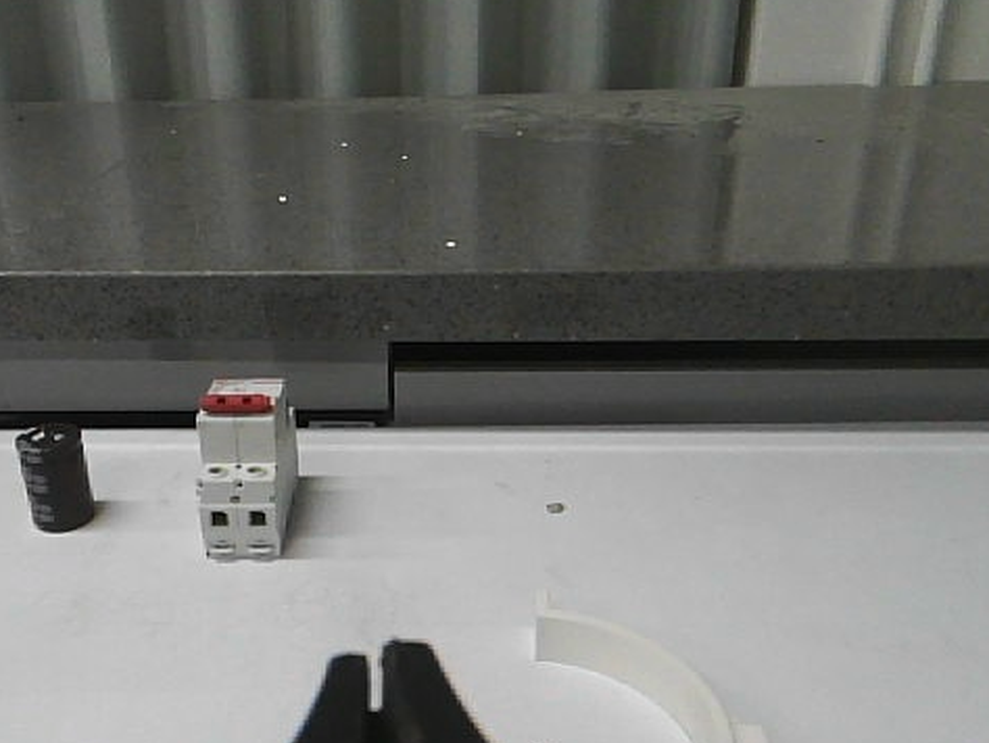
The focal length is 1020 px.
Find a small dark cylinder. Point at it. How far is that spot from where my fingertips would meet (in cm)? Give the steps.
Where the fingertips would meet: at (397, 729), depth ≈ 11.7 cm
Small dark cylinder: at (51, 451), depth ≈ 48.3 cm
Forward = object depth - fingertip depth = 48.3 - 11.7 = 36.6 cm
Right of the fingertips ≈ -15.3 cm
Down from the fingertips ≈ -3.0 cm
Total distance = sqrt(forward^2 + right^2 + down^2) = sqrt(36.6^2 + (-15.3)^2 + (-3.0)^2) = 39.8 cm
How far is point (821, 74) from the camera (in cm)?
100.5
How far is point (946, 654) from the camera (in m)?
0.400
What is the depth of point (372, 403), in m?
0.591
